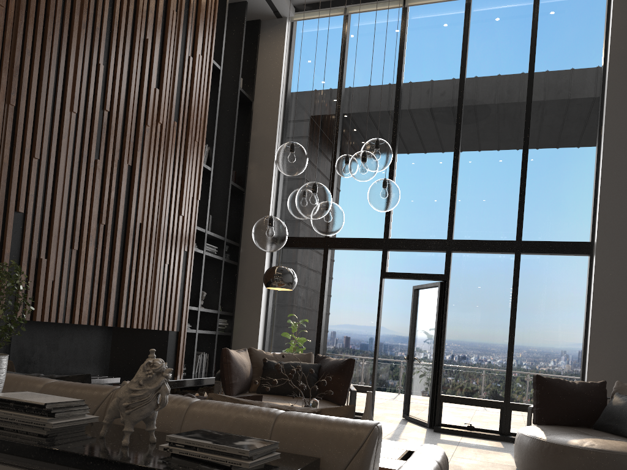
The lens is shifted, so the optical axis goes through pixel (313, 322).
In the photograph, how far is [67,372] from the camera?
535cm

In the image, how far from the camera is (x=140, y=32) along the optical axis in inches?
210

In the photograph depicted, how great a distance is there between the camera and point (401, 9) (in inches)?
299

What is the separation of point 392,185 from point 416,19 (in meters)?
5.04

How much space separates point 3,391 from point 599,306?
6232 mm

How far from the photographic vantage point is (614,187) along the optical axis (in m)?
6.31

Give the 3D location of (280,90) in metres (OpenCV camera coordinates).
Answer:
(-0.48, -3.41, 7.87)

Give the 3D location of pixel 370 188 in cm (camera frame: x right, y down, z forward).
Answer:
(41, -96, 385)

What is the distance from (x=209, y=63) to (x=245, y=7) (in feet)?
5.57

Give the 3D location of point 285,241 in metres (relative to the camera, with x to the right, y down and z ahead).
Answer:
(-0.19, -0.53, 3.53)

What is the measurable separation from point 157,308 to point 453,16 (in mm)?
5622

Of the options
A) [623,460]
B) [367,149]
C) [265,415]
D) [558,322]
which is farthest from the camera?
[558,322]

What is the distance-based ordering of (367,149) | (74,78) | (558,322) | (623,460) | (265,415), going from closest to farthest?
(265,415)
(367,149)
(623,460)
(74,78)
(558,322)

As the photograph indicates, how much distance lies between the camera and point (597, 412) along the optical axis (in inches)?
208

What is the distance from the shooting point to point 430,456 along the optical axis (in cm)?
220

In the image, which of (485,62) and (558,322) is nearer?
(558,322)

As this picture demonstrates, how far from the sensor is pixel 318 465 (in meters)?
1.59

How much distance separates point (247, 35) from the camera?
806 centimetres

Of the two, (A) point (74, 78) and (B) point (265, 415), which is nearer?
(B) point (265, 415)

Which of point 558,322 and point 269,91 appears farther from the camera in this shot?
point 269,91

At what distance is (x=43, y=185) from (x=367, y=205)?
4.42m

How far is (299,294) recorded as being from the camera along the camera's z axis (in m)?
7.87

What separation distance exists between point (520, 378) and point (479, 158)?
2.94 m
